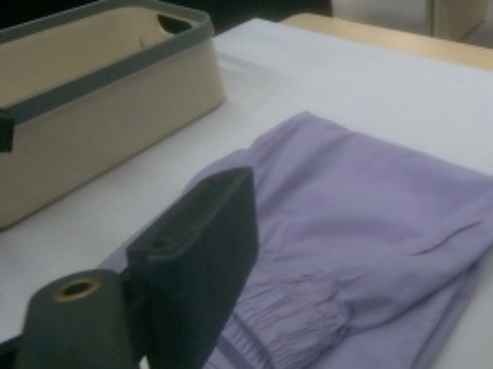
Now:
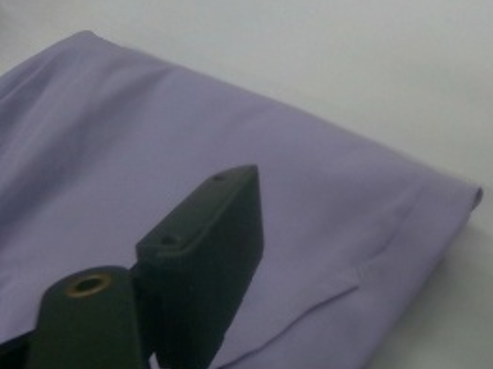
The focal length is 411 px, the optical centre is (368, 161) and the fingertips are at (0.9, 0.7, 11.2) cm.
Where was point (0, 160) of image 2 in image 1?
[270, 175]
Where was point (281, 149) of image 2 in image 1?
[419, 174]
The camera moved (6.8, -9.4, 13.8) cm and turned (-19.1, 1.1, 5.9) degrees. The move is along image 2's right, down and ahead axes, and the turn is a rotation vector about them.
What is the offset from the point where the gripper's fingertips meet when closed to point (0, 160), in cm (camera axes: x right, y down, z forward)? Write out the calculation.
In image 1: (270, 175)
Lens distortion: small
With the camera's turn undone = (270, 175) rotated by (19.1, -1.1, -5.9) degrees = (252, 45)
Parallax in x = 252 - 0 = 252 px
Pixels from centre = 252 - 368 = -116 px
Depth = (focal length * move right - pixels from centre * move ahead) / parallax = (411 * 6.8 - (-116) * 13.8) / 252 = (2794.8 - (-1600.8)) / 252 = 4395.6 / 252 = 17.4 cm
Right of the camera = (x - centre x) * depth / focal length = (0 - 368) * 17.4 / 411 = -15.6 cm
Down from the camera = (y - centre y) * depth / focal length = (160 - 161) * 17.4 / 411 = 0.0 cm
From the fingertips = (right, down, depth) - fingertips = (-15.6, 0.0, 17.4) - (0.9, 0.7, 11.2) = (-16.5, -0.7, 6.2) cm
Is that point where the fingertips would close? no
